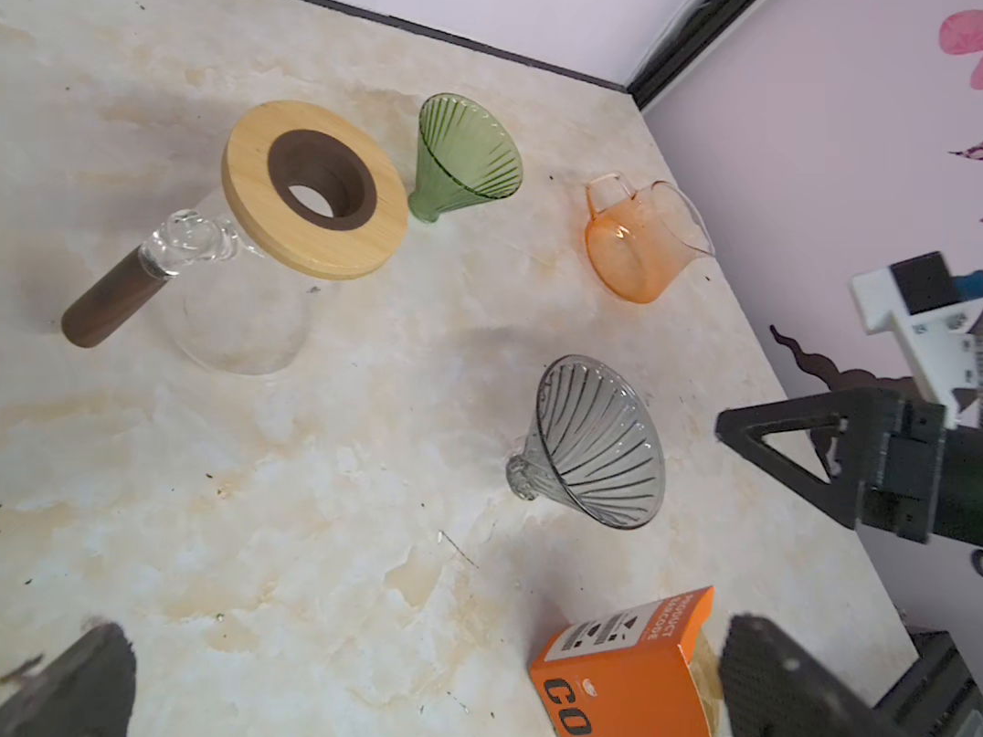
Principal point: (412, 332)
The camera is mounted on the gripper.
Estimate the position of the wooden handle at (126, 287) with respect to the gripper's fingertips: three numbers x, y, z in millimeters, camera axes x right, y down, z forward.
(-140, -62, 191)
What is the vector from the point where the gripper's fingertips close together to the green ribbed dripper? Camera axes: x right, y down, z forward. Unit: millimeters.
(35, -170, 412)
